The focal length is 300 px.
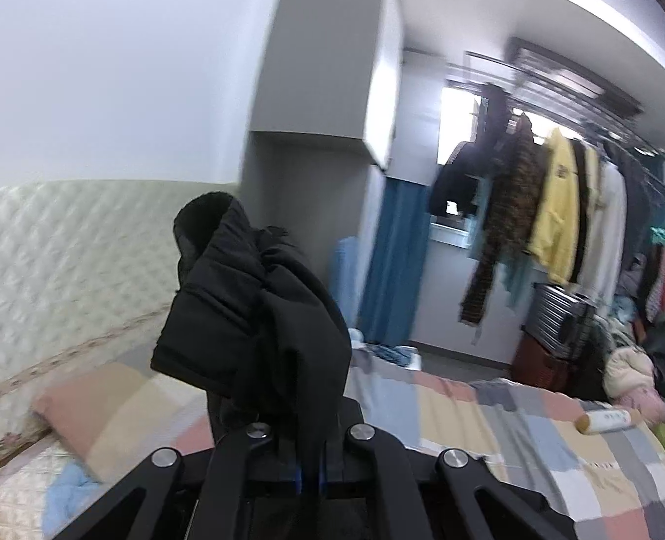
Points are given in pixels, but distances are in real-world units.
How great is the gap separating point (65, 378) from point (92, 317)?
0.149m

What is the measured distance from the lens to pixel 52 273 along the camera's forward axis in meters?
0.386

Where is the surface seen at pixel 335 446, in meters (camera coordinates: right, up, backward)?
(0.002, -0.048, -0.073)

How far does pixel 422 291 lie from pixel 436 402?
58.18 inches

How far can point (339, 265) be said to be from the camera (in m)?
1.046

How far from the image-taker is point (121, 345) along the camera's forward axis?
0.572 meters

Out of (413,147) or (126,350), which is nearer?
(126,350)

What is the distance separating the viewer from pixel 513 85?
52.66 inches

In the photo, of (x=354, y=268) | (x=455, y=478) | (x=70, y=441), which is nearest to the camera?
(x=455, y=478)

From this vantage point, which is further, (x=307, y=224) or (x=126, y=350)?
(x=307, y=224)

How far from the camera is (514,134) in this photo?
1089 millimetres

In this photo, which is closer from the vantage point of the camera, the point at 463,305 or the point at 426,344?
the point at 463,305

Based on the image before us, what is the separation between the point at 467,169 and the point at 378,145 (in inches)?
17.67

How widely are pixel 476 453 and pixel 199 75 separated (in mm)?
1345

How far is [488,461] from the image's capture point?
1.780 feet

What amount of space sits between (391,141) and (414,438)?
5.260 feet

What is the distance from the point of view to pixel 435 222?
2.055 meters

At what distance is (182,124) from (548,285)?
2.364 meters

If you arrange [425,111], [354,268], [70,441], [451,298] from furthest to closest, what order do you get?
1. [451,298]
2. [425,111]
3. [354,268]
4. [70,441]

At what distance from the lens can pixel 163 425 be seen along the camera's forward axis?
0.428 meters

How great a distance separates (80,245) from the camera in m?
0.447

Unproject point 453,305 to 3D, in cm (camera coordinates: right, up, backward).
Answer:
(91.9, -25.7, -215.2)

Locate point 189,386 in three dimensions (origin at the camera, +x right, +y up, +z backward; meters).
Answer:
(-0.296, -0.241, -0.544)
